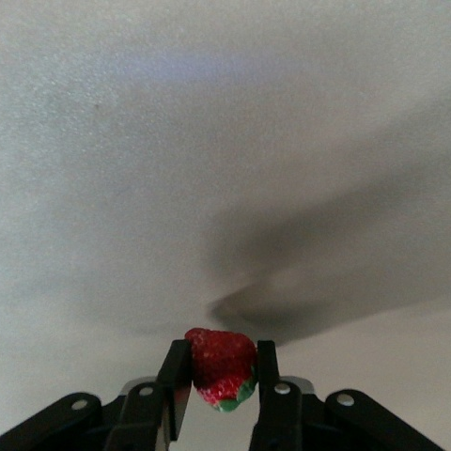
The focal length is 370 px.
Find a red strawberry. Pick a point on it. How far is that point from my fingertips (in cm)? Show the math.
Where the fingertips would meet: pixel (223, 359), depth ≈ 16.4 cm
Red strawberry: pixel (225, 356), depth ≈ 14.9 cm
Ahead = object depth − fingertip depth = 14.9 − 16.4 = -1.5 cm
Right of the fingertips ≈ 0.2 cm
Down from the fingertips ≈ -0.6 cm
Total distance = √(ahead² + right² + down²) = √((-1.5)² + 0.2² + (-0.6)²) = 1.6 cm
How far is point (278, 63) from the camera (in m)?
0.113
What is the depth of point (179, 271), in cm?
16.2
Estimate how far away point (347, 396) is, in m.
0.108
